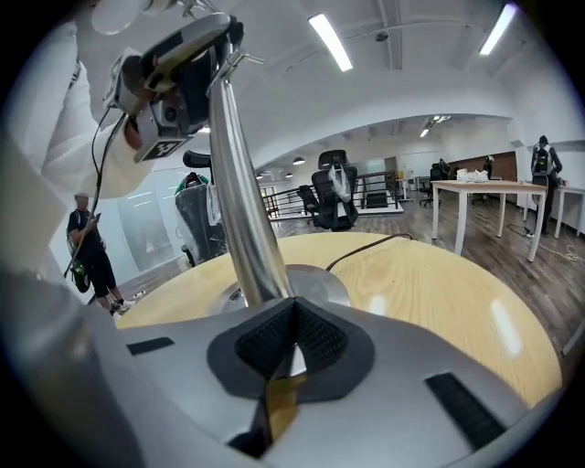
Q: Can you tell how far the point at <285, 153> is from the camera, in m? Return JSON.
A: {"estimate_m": 3.91}
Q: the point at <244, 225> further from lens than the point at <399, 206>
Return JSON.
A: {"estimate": false}
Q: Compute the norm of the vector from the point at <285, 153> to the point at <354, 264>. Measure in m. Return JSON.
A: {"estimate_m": 4.43}
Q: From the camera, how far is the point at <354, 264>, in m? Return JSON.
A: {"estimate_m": 0.22}
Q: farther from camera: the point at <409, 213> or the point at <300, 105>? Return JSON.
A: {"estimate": "point at <300, 105>"}
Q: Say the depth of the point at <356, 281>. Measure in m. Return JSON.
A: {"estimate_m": 0.18}
